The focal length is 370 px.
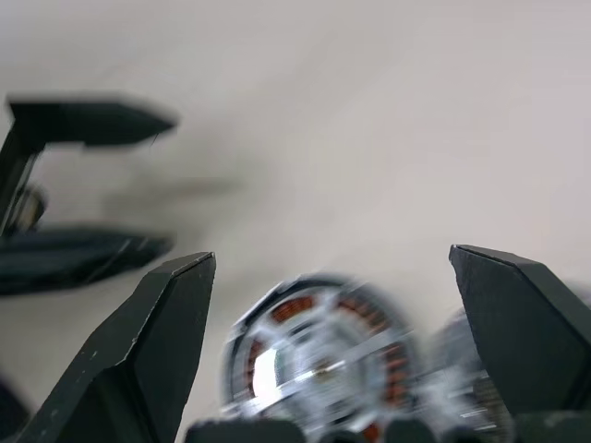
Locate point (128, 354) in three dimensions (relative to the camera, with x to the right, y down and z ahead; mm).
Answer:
(-27, 21, 59)

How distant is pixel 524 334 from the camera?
72 millimetres

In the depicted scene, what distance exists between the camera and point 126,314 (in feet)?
0.221

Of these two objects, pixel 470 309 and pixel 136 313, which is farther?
pixel 470 309

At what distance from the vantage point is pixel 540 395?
67 millimetres

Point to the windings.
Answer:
(318, 364)

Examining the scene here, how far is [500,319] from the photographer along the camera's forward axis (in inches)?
3.14

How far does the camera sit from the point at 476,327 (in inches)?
3.55

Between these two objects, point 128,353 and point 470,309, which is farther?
point 470,309

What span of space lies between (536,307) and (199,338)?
73 millimetres

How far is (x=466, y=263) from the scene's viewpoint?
9.7 cm

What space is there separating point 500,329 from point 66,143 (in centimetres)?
21.7

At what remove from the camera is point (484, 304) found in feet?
0.286

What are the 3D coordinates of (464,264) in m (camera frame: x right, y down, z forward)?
(0.047, 0.011, 0.099)

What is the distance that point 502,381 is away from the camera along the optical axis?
0.078 m

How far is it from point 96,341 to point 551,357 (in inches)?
3.17
